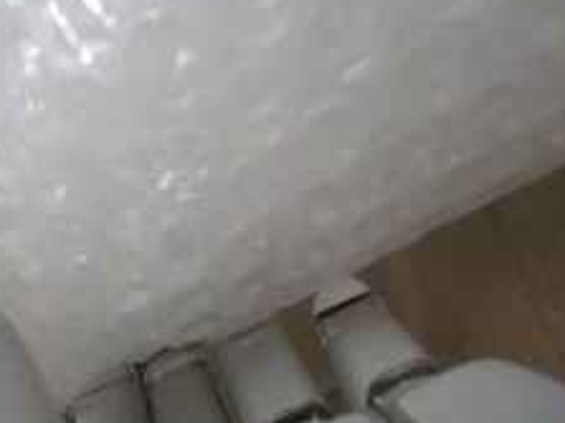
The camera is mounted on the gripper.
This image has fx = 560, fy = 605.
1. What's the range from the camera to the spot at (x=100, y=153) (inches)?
around 3.6 in
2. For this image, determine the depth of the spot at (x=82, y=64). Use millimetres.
around 87 mm
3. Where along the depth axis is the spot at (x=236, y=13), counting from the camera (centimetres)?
around 8.8 cm
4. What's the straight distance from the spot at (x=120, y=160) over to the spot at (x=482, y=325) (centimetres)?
around 17.2 cm
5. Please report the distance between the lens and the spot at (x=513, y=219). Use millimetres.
around 245 mm
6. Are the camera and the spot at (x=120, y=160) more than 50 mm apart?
yes
